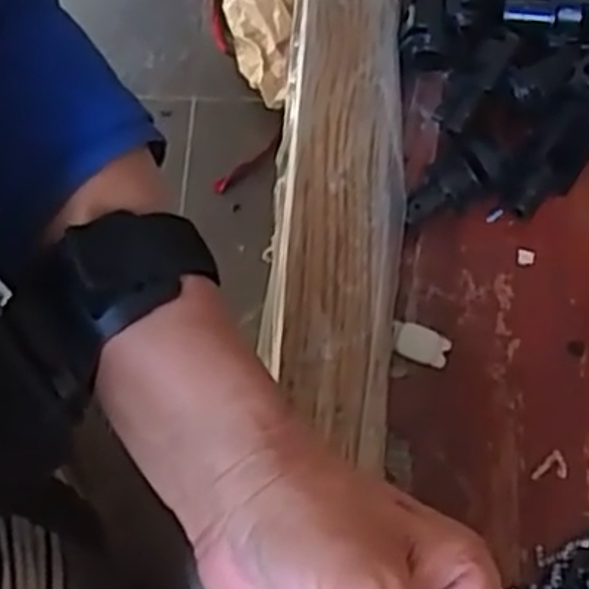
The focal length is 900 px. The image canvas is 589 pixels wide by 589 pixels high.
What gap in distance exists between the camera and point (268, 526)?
0.251 metres

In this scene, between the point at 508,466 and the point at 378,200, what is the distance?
116 mm

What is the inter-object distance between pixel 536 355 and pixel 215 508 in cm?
14.9

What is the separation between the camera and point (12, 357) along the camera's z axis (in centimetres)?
29.1

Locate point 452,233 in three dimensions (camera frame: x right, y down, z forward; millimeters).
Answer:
(67, -26, 374)

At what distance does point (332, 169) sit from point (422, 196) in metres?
0.039

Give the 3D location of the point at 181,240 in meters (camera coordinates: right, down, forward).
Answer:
(-0.035, -0.018, 0.297)

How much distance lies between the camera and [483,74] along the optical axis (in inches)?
14.66

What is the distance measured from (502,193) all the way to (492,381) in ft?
0.251

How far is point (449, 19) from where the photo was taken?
0.379 m

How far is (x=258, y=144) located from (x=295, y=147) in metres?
0.849

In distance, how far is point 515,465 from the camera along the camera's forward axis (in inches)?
13.33

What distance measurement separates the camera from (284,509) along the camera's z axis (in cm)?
25.1

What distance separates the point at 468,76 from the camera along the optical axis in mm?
375

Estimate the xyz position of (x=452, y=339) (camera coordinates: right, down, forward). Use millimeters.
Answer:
(64, 18, 357)

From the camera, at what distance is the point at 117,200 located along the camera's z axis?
29.7cm

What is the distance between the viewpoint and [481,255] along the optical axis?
14.54 inches
